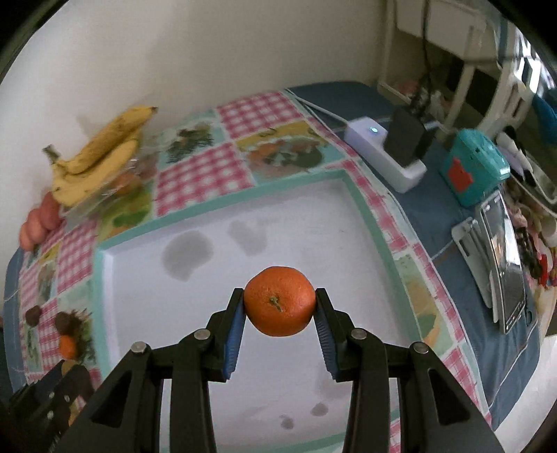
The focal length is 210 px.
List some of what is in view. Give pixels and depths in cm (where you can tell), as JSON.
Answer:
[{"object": "orange", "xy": [279, 300], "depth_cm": 9.9}, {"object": "tablet", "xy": [505, 272]}, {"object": "teal box", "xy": [473, 171]}, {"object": "white power strip", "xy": [381, 158], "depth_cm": 22.3}]

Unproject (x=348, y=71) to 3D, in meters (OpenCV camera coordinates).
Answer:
(0.159, -0.376, 0.350)

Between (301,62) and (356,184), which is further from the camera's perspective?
(301,62)

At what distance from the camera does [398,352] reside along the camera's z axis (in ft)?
0.217

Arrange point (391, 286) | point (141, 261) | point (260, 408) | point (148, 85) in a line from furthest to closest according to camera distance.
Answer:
point (148, 85)
point (141, 261)
point (391, 286)
point (260, 408)

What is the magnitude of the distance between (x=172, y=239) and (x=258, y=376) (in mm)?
164

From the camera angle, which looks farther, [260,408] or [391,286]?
[391,286]

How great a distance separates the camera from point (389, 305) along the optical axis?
0.553 feet

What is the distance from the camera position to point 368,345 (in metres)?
0.068

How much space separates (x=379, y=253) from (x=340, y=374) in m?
0.150

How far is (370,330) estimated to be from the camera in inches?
6.34

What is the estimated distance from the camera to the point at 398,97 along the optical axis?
13.12 inches

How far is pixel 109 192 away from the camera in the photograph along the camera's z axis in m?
0.222

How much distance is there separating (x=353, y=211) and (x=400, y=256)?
0.068 m

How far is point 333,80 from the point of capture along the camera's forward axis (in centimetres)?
36.3

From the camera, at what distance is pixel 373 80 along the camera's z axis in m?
0.377

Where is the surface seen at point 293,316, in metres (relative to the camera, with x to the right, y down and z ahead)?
(0.008, 0.037, 0.098)

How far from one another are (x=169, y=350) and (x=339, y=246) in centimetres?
16.8
